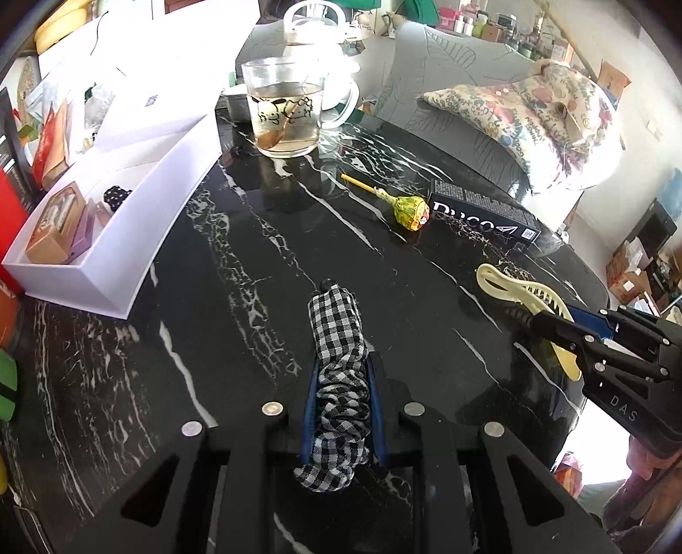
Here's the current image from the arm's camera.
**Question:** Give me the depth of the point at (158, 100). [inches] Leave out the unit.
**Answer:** 8.9

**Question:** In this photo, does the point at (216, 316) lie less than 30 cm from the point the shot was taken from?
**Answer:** Yes.

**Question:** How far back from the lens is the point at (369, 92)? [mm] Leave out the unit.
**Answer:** 1872

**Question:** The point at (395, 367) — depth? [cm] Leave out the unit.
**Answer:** 14.1

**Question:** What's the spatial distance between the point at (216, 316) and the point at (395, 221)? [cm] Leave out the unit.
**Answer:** 15.4

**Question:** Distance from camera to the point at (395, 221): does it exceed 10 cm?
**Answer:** Yes.

